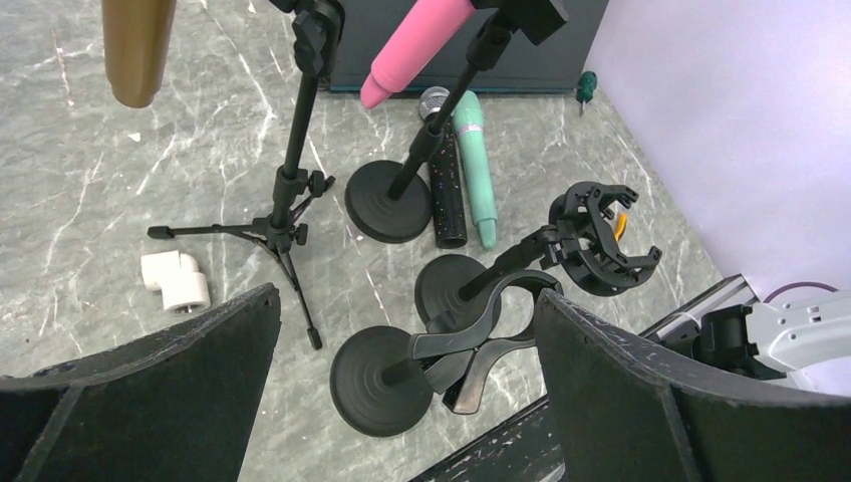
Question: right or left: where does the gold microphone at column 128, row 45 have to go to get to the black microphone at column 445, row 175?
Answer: right

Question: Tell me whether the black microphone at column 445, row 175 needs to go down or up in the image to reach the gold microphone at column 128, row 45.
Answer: up

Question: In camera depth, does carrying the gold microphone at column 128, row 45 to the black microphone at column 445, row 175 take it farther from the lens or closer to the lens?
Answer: farther

